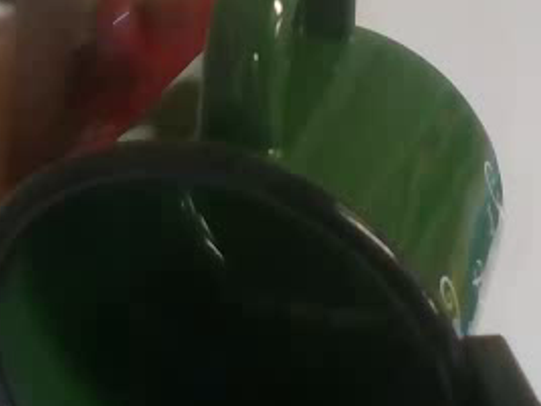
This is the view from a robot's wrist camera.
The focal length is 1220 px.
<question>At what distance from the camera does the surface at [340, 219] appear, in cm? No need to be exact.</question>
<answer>17</answer>
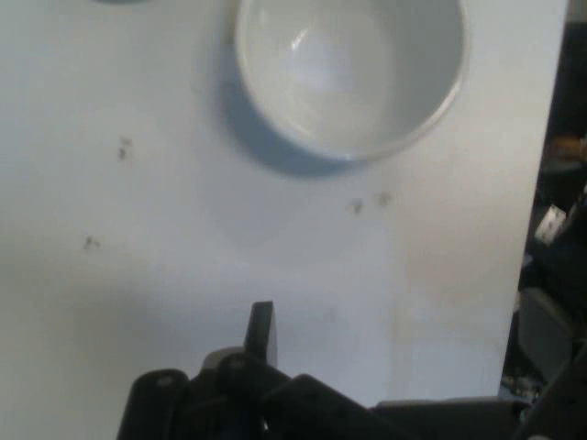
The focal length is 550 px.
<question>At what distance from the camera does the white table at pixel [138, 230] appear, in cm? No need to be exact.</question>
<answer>41</answer>
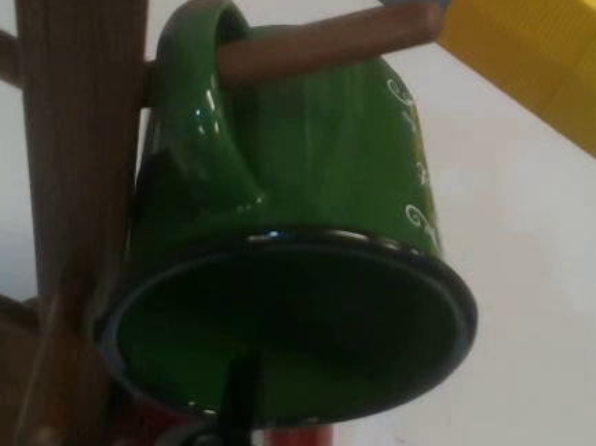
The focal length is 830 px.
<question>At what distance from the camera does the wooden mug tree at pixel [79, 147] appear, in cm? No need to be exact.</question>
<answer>19</answer>
